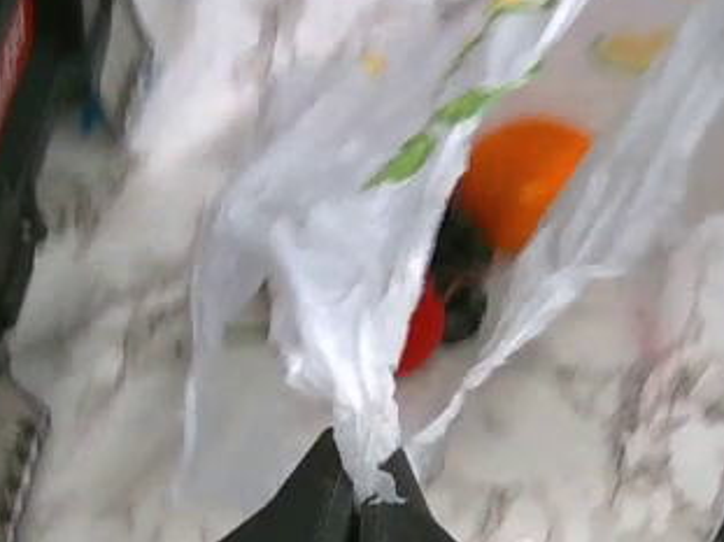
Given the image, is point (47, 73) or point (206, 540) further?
point (206, 540)

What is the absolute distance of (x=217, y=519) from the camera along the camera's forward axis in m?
0.424

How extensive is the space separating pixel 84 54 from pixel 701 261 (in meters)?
0.397

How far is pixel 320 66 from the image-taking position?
570mm

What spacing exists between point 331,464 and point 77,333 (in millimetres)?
350

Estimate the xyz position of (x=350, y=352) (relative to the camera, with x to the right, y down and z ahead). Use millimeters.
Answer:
(-2, 13, 139)

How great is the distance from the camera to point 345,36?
587 mm

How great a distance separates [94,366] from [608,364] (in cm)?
28.8

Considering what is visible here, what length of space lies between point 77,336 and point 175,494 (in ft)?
0.301

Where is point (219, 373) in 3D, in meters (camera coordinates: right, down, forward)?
(-0.070, 0.052, 0.455)

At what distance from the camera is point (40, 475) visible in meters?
0.411

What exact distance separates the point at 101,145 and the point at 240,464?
0.190 m

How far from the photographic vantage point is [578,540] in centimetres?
47.0

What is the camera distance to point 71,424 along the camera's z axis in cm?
42.6

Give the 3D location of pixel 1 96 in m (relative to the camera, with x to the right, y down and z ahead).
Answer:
(-0.130, -0.062, 0.338)

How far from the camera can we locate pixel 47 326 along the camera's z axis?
445mm

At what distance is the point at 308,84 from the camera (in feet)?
1.837

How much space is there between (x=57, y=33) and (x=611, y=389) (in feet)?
1.127

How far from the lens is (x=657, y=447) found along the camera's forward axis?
511mm
